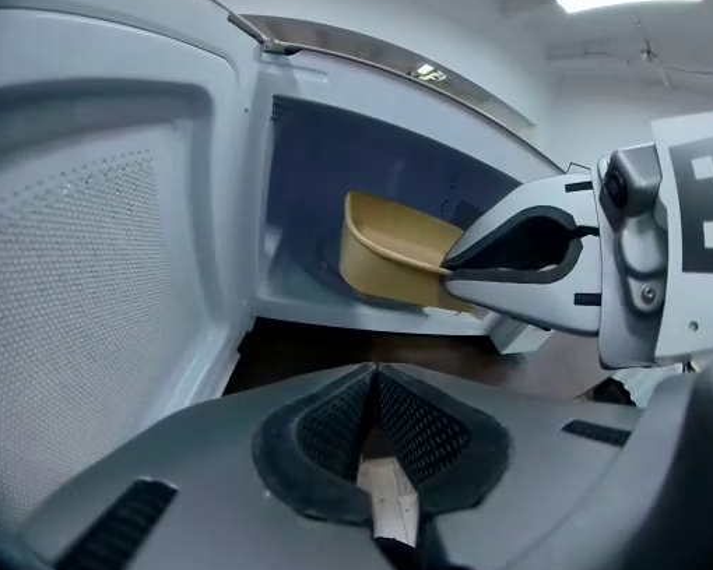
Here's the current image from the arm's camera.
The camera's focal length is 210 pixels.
Prompt: Guess how far the container is from the lens.
Response: Roughly 139 mm.

